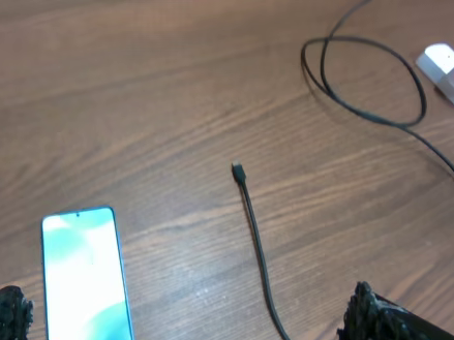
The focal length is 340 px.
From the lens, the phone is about 313 mm away.
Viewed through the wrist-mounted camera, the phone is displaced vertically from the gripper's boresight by 169 mm down.
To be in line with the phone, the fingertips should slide 98 mm to the left.
